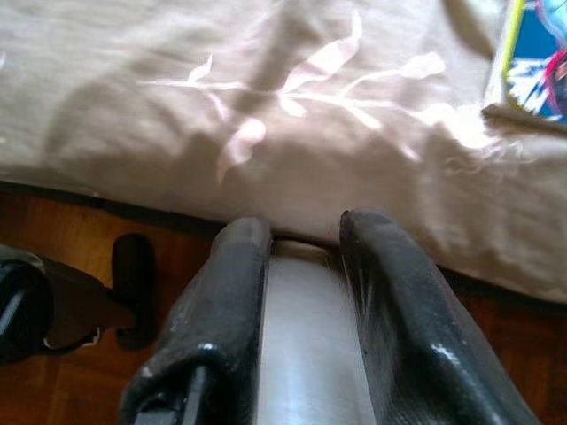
Operator: Estimate the camera's range to the spot at pixel [131, 156]. A rough figure will do.
Robot: 26cm
Operator: Estimate the camera's range to the spot at pixel [328, 76]. A rough figure will do.
Robot: 24cm
Operator: Estimate the camera's range to the spot at pixel [269, 14]. A rough figure will do.
Robot: 24cm
